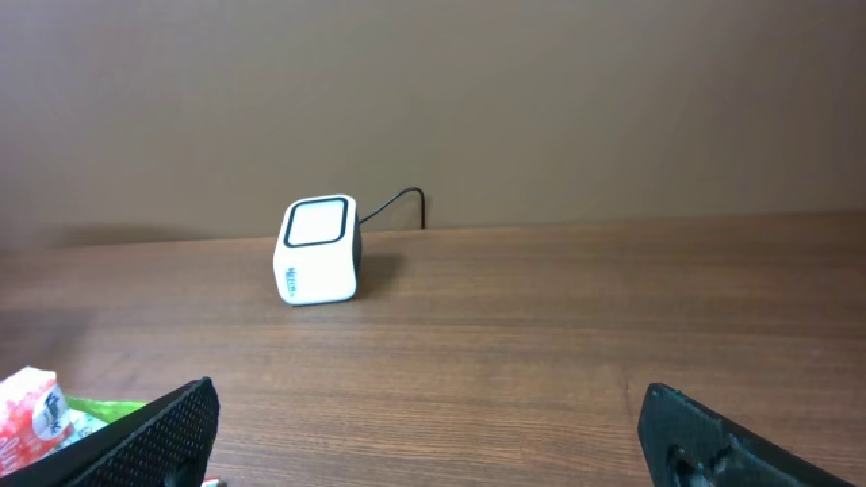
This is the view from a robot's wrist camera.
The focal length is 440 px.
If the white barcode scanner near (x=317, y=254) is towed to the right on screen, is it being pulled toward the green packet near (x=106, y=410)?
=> no
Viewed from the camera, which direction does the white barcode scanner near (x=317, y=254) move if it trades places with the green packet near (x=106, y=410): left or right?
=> left
